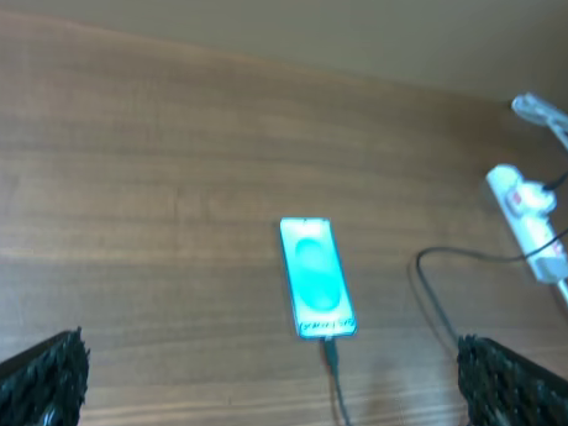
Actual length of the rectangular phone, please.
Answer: About 0.143 meters
